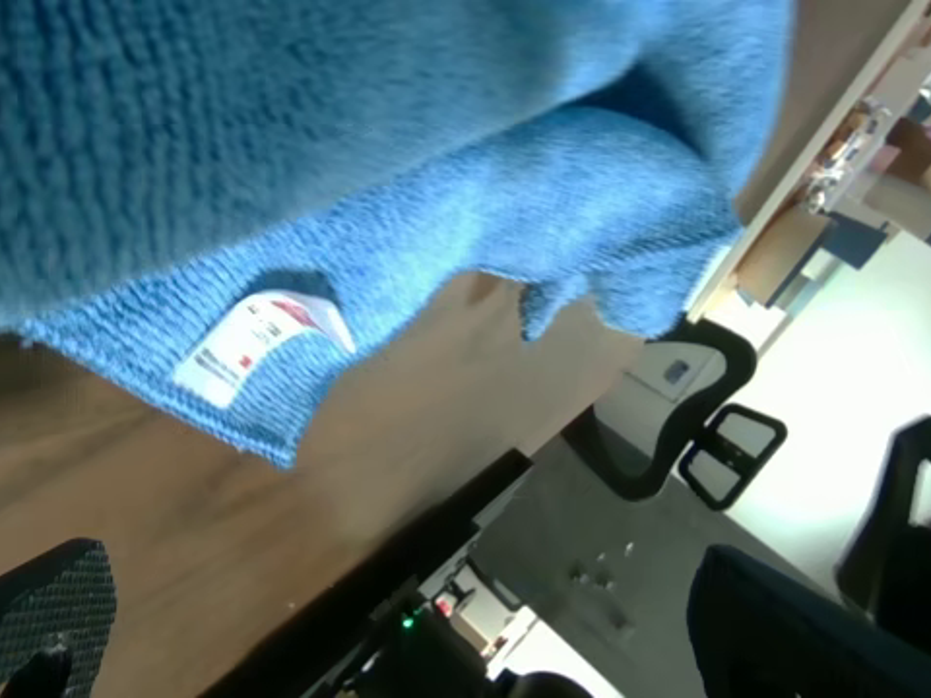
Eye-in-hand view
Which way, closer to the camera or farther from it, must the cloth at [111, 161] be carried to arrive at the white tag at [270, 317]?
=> Farther.
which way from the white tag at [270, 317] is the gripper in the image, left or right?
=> Right.
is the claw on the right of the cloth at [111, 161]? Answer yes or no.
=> Yes.
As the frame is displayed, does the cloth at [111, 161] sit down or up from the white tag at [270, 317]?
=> Up.
